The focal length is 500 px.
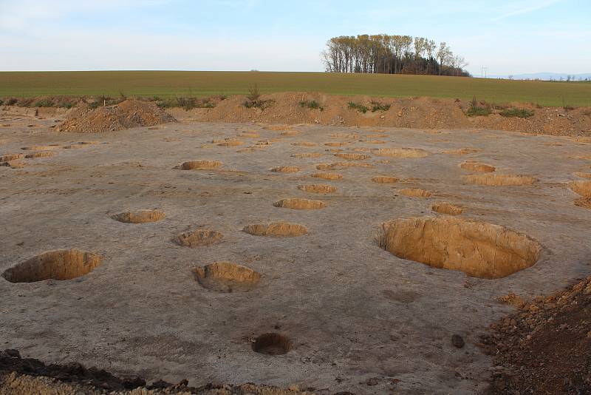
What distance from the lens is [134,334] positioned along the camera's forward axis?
13.1 ft

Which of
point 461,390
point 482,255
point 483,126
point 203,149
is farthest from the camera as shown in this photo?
point 483,126

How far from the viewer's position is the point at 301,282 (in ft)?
16.4

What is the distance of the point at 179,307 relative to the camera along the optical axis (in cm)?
448

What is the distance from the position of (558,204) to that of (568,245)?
2.33 metres

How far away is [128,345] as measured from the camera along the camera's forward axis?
12.5 ft

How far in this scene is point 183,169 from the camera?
11.4 m

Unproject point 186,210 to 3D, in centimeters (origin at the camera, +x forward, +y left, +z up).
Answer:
(748, 163, -19)

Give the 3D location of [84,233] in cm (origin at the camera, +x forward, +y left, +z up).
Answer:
(639, 269, -46)

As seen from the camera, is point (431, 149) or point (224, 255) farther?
point (431, 149)

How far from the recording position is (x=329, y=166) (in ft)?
37.4

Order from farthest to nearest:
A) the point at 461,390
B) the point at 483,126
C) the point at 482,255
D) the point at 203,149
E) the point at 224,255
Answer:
1. the point at 483,126
2. the point at 203,149
3. the point at 482,255
4. the point at 224,255
5. the point at 461,390

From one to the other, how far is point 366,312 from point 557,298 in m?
1.79

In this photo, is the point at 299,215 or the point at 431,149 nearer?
the point at 299,215

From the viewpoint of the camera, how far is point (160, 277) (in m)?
5.11

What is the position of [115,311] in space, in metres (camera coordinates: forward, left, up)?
(4.39, 1.58, -0.99)

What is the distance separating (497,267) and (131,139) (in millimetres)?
12927

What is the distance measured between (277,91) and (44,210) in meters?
32.3

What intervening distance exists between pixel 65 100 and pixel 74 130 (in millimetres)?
16807

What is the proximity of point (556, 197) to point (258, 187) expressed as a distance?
5.22 meters

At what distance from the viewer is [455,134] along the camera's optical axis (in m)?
18.2

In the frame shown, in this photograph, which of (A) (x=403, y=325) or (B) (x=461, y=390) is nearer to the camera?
(B) (x=461, y=390)

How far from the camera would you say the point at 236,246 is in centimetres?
596
